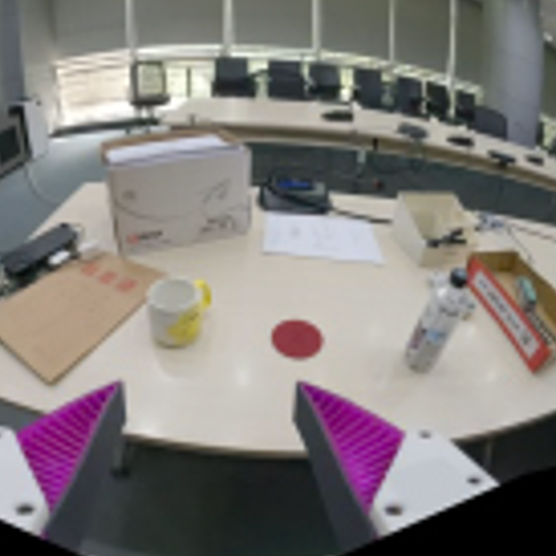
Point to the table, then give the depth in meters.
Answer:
[245,391], 0.518 meters

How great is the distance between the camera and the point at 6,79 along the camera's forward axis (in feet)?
9.650

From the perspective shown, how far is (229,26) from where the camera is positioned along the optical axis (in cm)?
419.1

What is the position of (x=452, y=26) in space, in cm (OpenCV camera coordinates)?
(341.9, -427.3, 445.8)

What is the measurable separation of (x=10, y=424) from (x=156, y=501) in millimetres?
701

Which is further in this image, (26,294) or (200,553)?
(200,553)

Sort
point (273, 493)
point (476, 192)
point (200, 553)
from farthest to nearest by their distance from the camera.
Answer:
point (476, 192) → point (273, 493) → point (200, 553)

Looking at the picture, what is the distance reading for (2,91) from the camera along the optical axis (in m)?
2.921

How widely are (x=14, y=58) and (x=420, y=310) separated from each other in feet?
16.250

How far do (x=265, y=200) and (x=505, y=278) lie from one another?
2.417 ft

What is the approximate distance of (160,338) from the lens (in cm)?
55.6

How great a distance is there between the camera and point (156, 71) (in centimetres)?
402.8

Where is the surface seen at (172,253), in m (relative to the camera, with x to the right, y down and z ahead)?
(-0.240, -0.055, 0.787)

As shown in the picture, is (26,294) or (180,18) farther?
(180,18)

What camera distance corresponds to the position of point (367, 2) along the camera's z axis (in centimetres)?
419.1

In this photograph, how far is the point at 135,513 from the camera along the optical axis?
0.952 m

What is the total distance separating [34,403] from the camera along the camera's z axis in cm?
42.5

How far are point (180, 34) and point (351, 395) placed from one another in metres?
5.359
